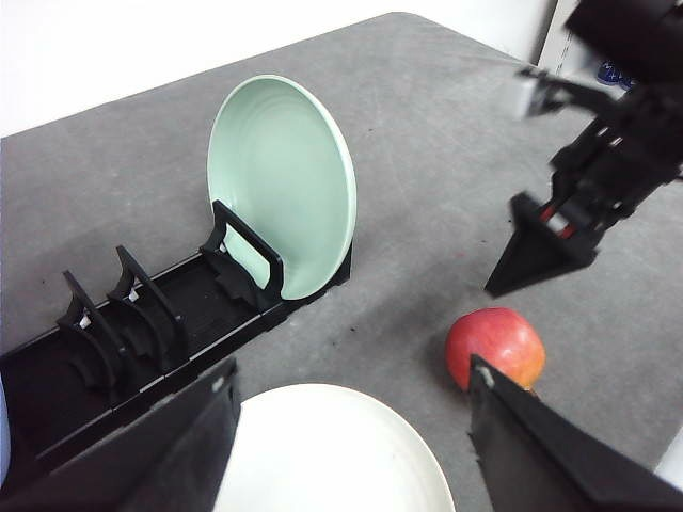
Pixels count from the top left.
depth of point (x=247, y=416): 38.6 cm
depth of point (x=566, y=410): 42.4 cm
depth of point (x=618, y=478): 7.6 cm
depth of point (x=594, y=354): 46.4 cm
